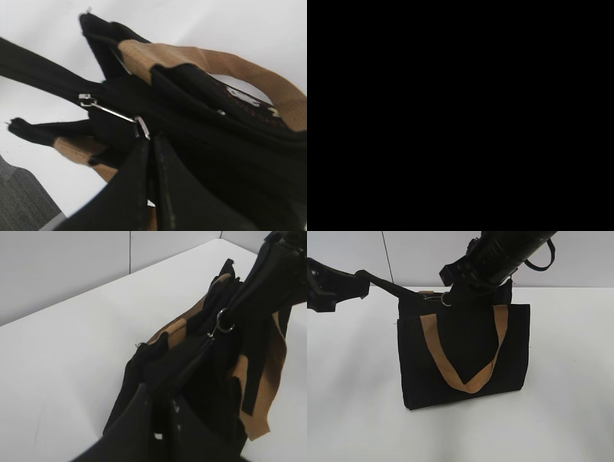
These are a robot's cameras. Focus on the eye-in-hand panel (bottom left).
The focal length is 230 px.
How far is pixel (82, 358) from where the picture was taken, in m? Looks like 0.407 meters.
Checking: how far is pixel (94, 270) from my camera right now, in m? 0.555 meters, roughly.
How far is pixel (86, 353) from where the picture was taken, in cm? Roughly 41.4 centimeters from the viewpoint.
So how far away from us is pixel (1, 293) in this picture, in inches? Roughly 17.3 inches.
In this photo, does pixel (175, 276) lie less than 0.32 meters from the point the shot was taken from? no
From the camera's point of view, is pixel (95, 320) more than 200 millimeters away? yes
